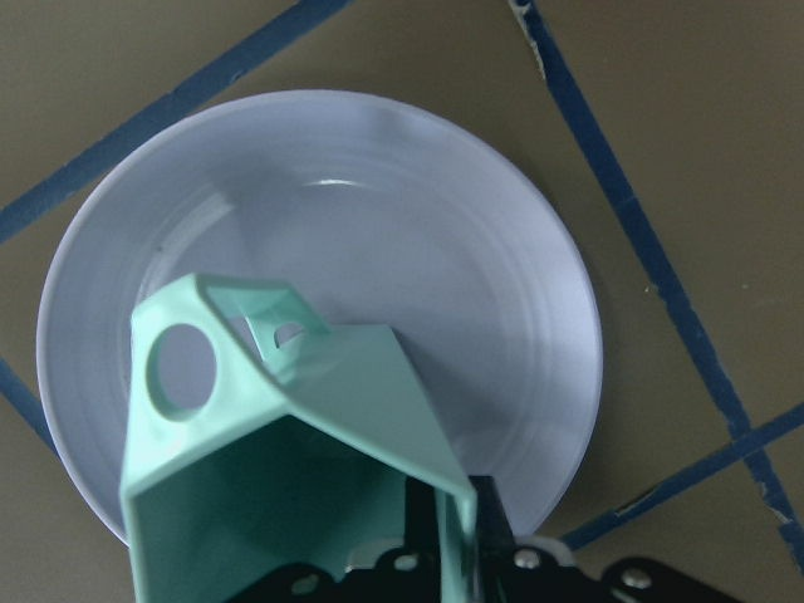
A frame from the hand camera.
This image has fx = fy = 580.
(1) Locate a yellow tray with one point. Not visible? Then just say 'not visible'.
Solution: not visible
